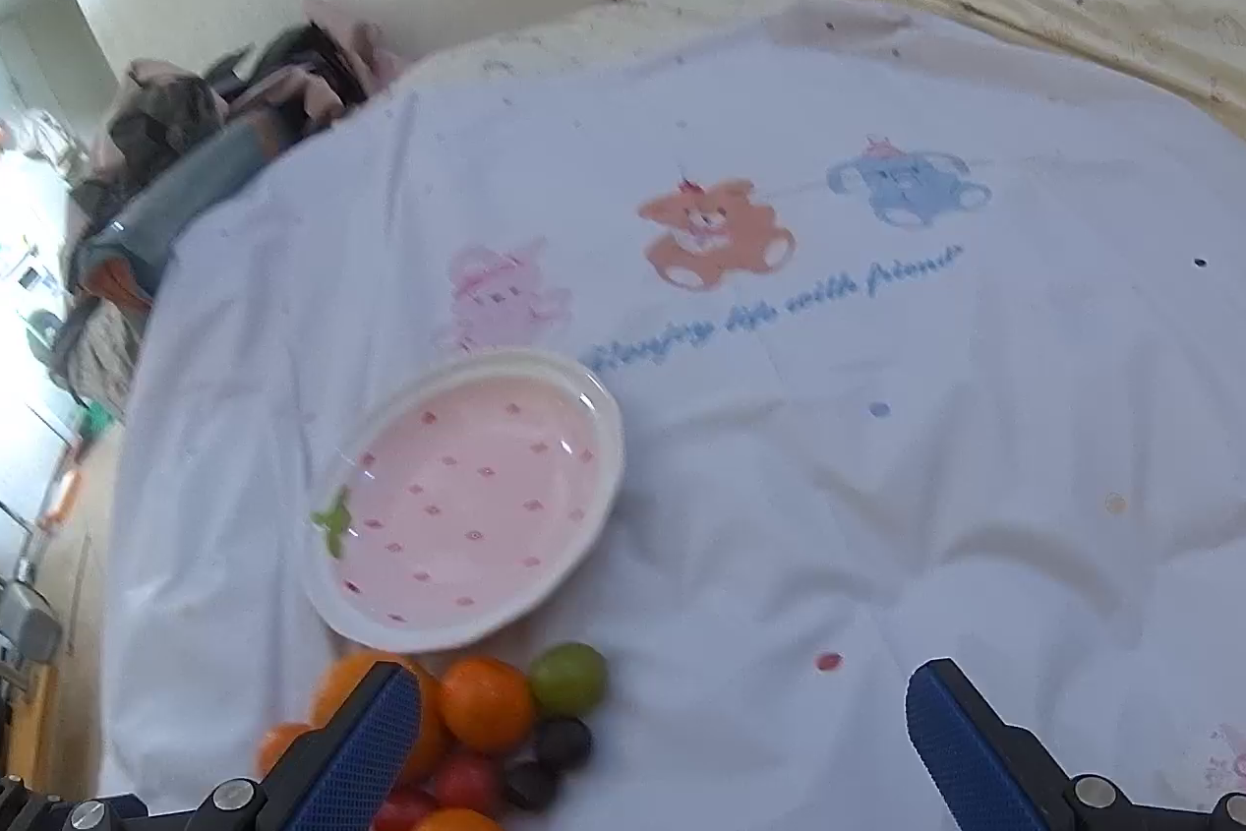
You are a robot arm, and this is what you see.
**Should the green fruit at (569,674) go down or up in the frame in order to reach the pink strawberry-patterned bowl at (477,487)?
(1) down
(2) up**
2

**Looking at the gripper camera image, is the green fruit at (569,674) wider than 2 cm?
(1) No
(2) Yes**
2

